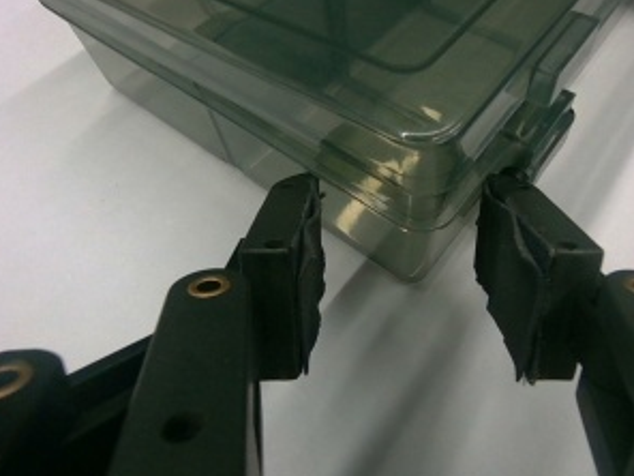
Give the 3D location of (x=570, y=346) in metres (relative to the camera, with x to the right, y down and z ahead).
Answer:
(0.040, 0.017, 0.069)

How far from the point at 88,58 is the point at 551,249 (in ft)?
0.567

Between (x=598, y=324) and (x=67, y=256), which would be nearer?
(x=598, y=324)

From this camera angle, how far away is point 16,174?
150 mm

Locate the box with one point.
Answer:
(345,61)

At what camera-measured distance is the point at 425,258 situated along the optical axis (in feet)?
0.308

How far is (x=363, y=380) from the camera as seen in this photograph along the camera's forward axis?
105mm

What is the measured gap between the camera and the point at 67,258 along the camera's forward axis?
0.434 feet

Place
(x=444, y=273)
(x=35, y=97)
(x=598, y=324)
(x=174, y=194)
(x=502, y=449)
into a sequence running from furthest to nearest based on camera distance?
(x=35, y=97), (x=174, y=194), (x=444, y=273), (x=502, y=449), (x=598, y=324)

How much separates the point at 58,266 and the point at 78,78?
3.00 inches

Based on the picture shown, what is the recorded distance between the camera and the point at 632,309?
59mm

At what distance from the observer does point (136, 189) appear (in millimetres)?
142

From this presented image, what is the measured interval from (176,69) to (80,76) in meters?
0.088

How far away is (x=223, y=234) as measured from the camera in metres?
0.130

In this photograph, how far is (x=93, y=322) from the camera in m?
0.121

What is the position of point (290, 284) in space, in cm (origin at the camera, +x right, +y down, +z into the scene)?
(-0.4, 0.7, 7.3)

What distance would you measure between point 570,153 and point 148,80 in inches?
4.71

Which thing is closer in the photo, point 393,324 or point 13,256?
point 393,324
